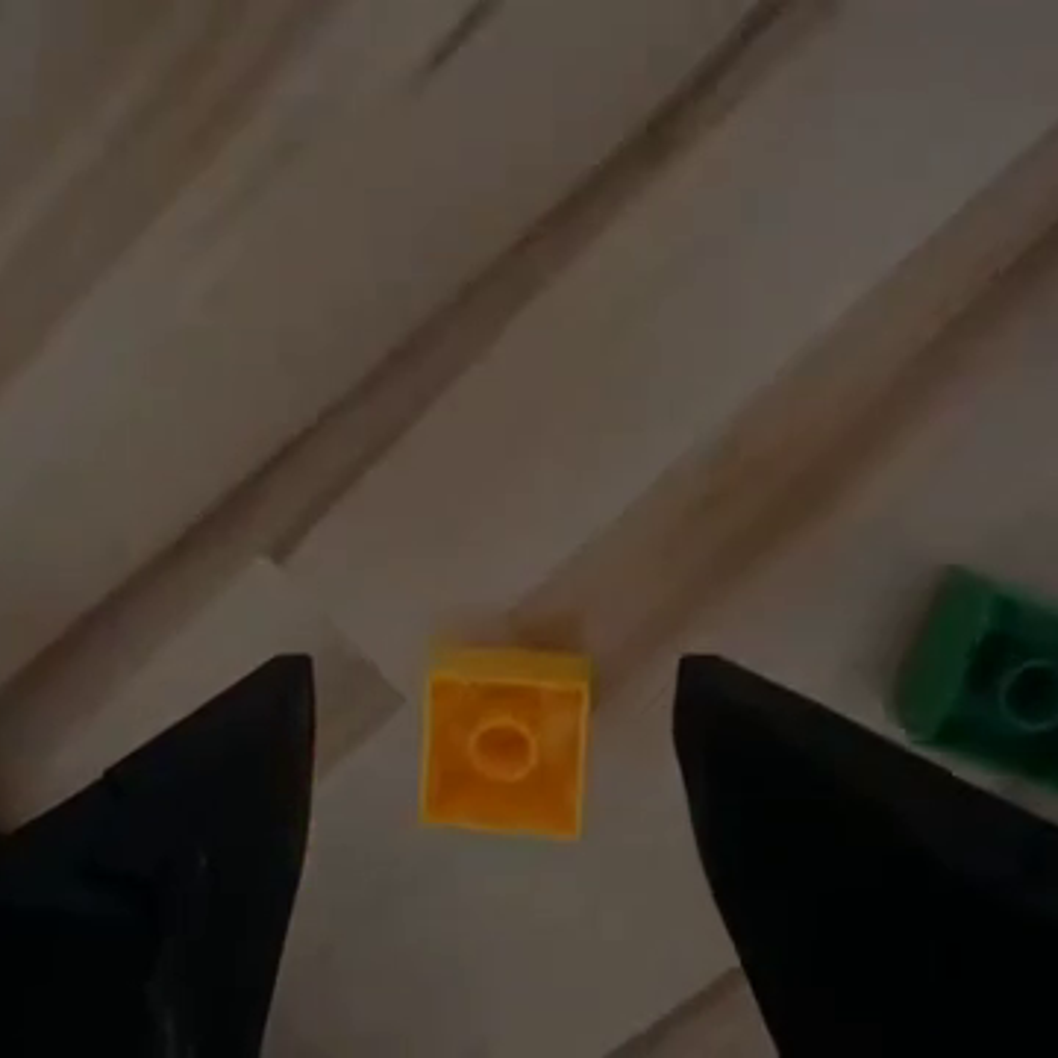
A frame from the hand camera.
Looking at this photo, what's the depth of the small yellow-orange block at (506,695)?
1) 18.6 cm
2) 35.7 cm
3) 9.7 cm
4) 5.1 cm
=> 1)
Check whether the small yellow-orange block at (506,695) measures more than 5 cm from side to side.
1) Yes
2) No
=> 2)
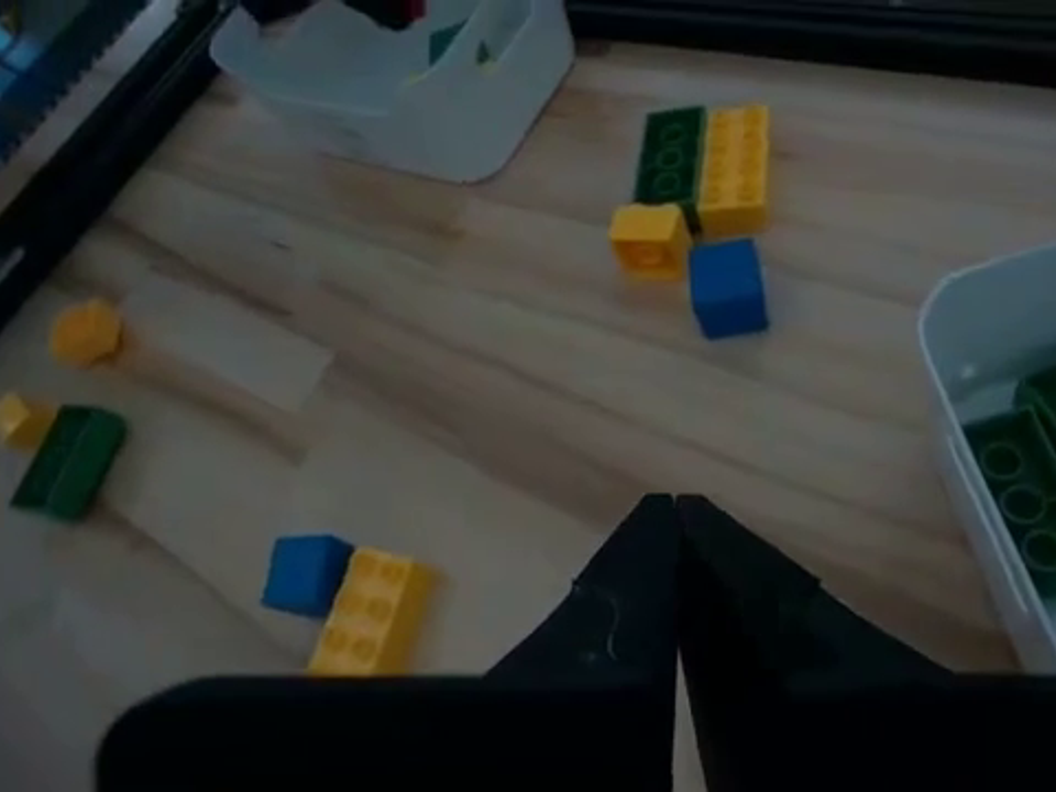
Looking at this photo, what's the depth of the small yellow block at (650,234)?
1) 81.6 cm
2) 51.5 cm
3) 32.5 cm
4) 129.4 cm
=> 3)
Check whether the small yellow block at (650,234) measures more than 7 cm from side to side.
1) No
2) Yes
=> 1)
